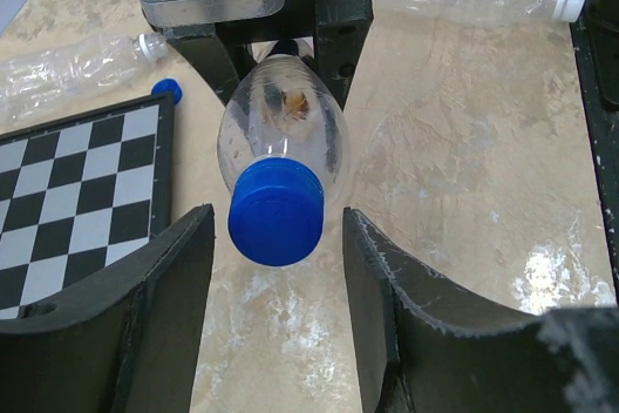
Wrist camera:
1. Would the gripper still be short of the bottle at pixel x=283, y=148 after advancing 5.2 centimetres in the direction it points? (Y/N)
N
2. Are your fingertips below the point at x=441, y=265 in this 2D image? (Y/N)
N.
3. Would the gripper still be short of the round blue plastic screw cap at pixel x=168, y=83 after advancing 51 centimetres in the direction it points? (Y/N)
N
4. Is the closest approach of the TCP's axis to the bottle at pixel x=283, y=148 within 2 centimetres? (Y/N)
Y
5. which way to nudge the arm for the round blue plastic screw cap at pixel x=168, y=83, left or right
Confirmed: left.
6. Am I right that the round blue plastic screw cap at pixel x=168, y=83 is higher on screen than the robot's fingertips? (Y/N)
Y.
